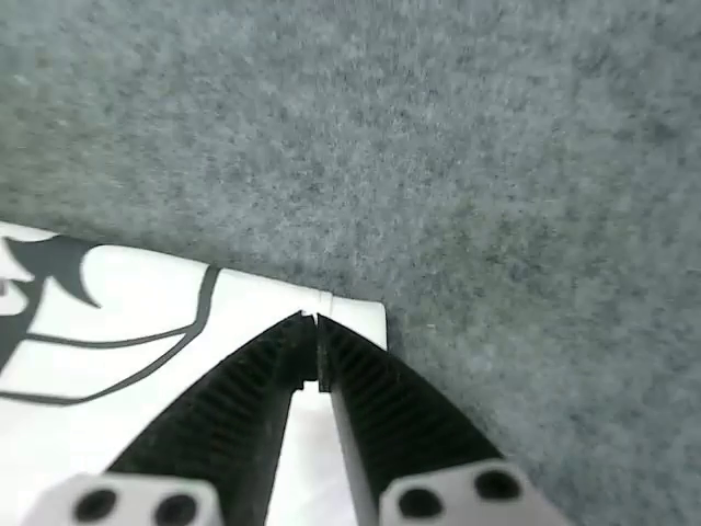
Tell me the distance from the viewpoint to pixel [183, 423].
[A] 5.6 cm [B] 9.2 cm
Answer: B
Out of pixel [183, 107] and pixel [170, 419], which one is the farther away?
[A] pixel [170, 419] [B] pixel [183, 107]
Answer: B
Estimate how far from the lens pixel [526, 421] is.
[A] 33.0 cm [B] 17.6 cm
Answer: B
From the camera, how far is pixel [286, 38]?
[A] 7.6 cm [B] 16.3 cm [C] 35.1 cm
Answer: B
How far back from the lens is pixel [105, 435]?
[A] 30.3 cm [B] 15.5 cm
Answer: B
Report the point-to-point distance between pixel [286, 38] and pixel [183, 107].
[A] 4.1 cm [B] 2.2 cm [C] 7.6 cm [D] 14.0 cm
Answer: A
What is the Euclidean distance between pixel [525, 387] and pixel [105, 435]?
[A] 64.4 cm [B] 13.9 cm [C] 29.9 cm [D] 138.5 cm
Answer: B
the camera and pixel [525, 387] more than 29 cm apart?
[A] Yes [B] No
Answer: B
